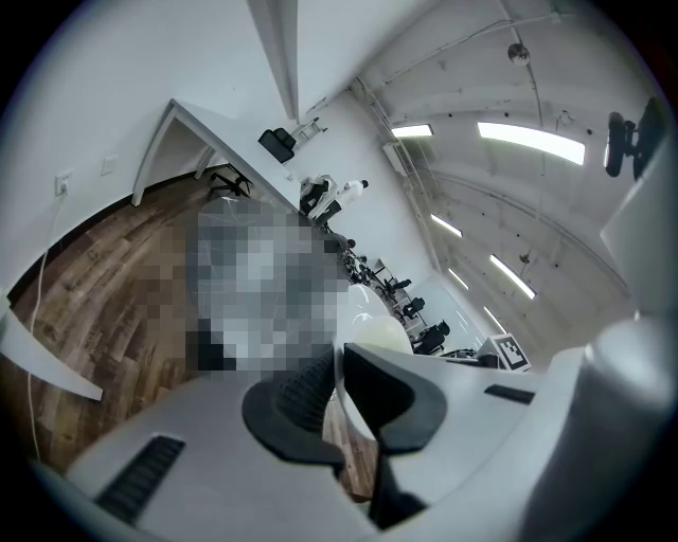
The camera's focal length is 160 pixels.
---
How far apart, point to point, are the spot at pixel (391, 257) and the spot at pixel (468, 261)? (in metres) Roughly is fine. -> The distance is about 3.1 m.
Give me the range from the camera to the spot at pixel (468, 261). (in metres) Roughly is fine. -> Approximately 5.2 m.
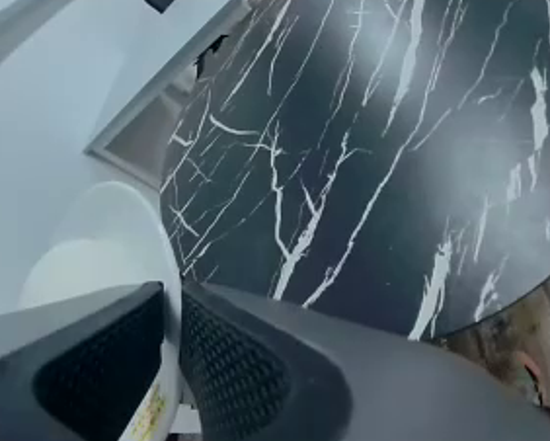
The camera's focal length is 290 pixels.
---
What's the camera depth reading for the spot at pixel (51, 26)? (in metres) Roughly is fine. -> It's about 1.1 m away.
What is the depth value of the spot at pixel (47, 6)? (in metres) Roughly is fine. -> The depth is 1.1 m.
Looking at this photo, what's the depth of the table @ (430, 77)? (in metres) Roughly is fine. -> Around 0.3 m.
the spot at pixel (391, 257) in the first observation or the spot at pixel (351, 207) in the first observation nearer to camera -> The spot at pixel (351, 207) in the first observation, by the look of it.
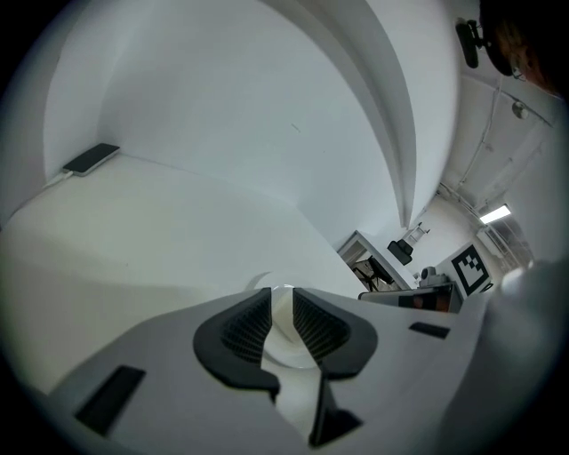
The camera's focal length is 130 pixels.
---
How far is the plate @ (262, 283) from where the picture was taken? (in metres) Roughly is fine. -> 0.2 m.
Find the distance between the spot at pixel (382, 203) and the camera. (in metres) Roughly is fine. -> Approximately 1.2 m.
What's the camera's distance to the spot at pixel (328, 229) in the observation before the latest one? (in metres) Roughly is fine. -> I'd say 0.3 m.
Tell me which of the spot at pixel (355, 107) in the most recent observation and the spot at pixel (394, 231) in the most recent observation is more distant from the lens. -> My answer is the spot at pixel (394, 231) in the most recent observation.
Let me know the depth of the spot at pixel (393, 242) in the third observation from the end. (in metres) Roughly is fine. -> The spot at pixel (393, 242) in the third observation from the end sits about 5.7 m away.
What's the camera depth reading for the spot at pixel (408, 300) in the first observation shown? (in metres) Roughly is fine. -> The depth is 5.7 m.
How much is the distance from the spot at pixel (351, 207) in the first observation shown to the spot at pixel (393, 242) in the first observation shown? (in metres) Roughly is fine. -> approx 2.2 m
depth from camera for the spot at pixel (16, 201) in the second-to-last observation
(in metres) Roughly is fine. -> Somewhere near 0.8 m.
